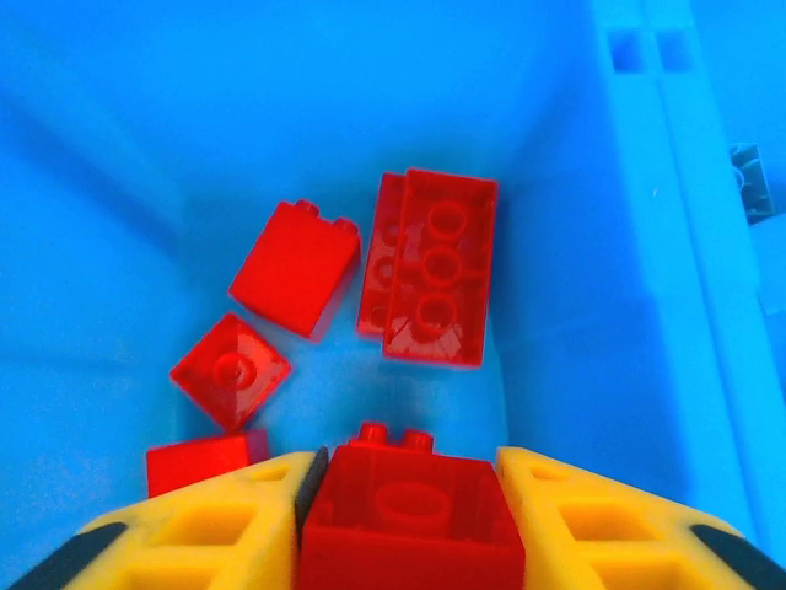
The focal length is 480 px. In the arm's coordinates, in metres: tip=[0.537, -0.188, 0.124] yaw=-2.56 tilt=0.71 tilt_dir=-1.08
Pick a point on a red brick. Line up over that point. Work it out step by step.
Red brick: at (412, 523)
Where the gripper would land: (405, 477)
Error right in the image ≈ -0.001 m
Error up in the image ≈ -0.004 m
Image right, in the arm's axes = (cos(yaw), sin(yaw)) = (cos(-2.56), sin(-2.56)) = (-0.836, -0.549)
Image up, in the arm's axes = (-sin(yaw), cos(yaw)) = (0.549, -0.836)
Move = error right × image right + error up × image up = -0.001 × (-0.836, -0.549) + (-0.004) × (0.549, -0.836) = (-0.001, 0.004) m
Goal = tip + move = (0.537, -0.188) + (-0.001, 0.004) = (0.536, -0.184) m
Length of the move = √((-0.001)² + 0.004²) = 0.004 m
Already lined up (within 0.02 m)? 0.004 < 0.02, so yes
